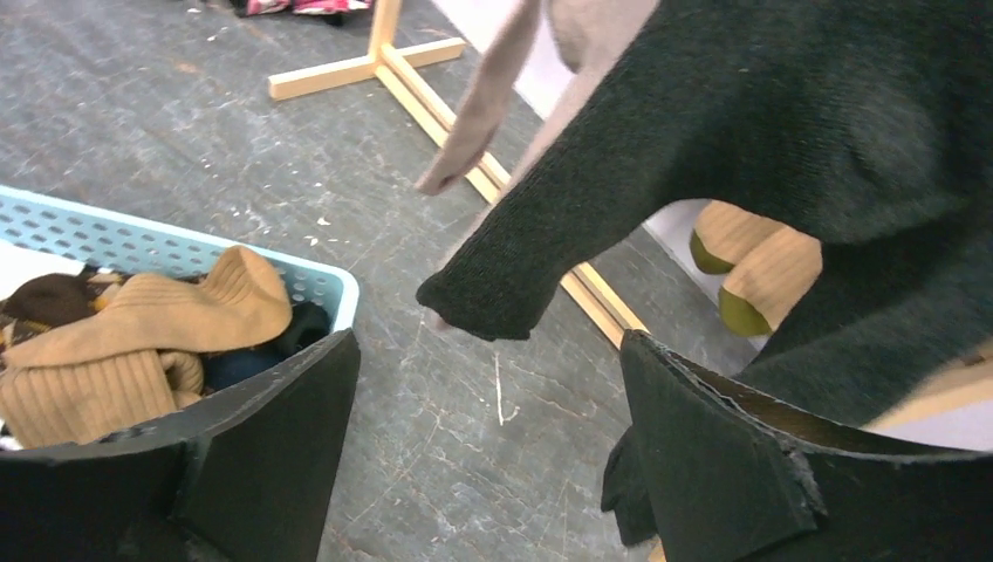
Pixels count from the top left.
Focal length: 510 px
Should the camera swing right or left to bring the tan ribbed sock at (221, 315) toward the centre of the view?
left
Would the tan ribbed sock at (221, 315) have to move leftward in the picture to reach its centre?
no
